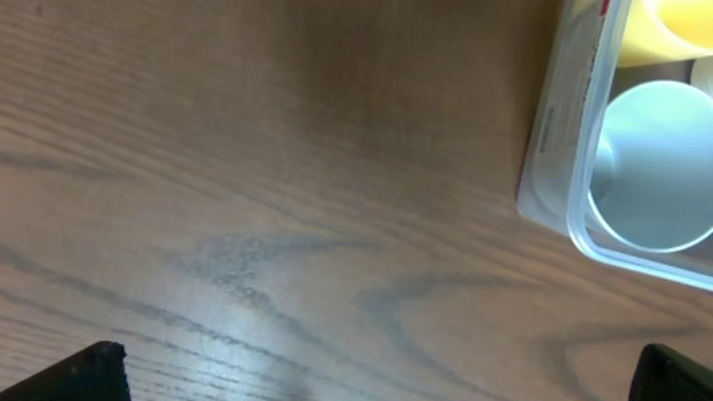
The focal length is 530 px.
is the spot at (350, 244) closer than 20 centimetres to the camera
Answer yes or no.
no

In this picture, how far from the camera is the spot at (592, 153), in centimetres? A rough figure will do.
22 centimetres

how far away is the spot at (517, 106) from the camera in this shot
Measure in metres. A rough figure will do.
0.31 metres

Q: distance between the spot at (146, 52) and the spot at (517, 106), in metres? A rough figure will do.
0.22 metres

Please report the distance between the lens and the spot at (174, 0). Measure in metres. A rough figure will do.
0.30 metres

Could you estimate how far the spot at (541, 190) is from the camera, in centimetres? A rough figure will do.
27 centimetres

